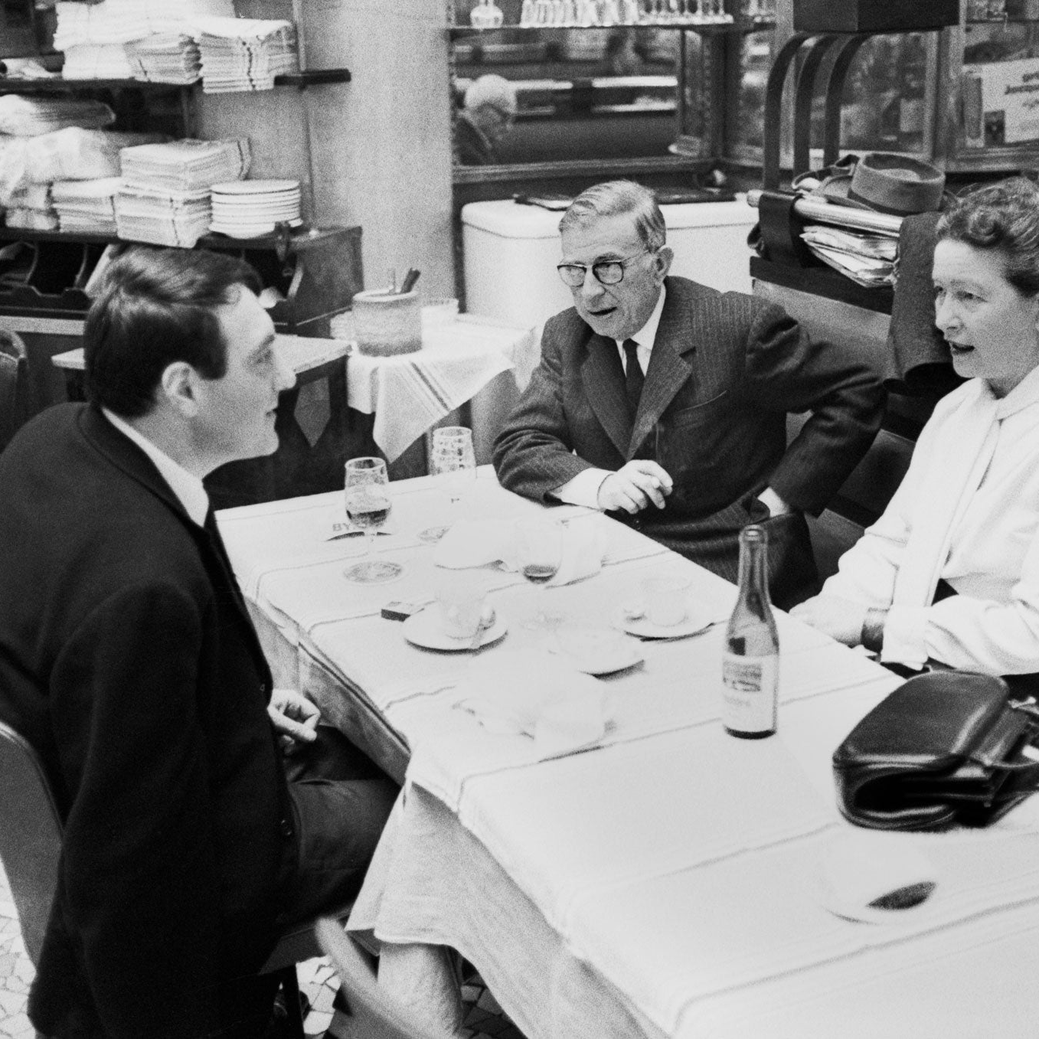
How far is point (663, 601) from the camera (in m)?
2.305
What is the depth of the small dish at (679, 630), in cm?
226.8
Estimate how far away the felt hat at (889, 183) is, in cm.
326.2
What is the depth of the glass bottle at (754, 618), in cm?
189.7
